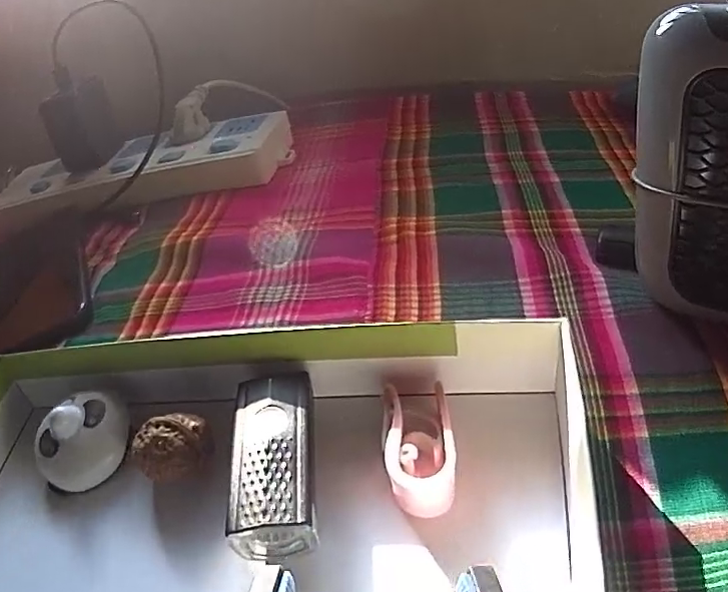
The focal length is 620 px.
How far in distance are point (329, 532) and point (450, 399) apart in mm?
67

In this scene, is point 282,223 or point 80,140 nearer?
point 282,223

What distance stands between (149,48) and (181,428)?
434 mm

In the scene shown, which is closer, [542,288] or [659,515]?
[659,515]

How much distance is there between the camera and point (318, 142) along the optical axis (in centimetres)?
44.4

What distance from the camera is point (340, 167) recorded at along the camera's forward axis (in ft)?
1.32

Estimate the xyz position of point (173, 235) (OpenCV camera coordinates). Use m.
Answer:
(-0.113, -0.039, 0.360)

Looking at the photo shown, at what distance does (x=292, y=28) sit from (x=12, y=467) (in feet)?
1.35

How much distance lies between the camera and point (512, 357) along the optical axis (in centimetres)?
20.9

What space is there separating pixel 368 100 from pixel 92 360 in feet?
1.12

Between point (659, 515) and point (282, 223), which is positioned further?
point (282, 223)

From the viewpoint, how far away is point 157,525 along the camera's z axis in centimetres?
19.9

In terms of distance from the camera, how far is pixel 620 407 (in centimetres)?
21.0

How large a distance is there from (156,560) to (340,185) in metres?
0.26

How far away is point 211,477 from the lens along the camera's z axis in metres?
0.21

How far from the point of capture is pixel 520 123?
42.4cm

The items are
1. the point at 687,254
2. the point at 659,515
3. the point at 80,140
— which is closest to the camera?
the point at 659,515

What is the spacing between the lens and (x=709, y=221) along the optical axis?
0.20 m

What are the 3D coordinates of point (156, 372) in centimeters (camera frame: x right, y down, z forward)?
(-8.3, 2.8, 23.5)

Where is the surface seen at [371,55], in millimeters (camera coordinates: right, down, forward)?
(6, -209, 503)

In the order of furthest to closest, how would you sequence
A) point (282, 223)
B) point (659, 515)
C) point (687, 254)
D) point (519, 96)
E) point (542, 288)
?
point (519, 96), point (282, 223), point (542, 288), point (687, 254), point (659, 515)

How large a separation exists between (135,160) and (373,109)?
18.6cm

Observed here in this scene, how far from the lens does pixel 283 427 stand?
0.20 metres
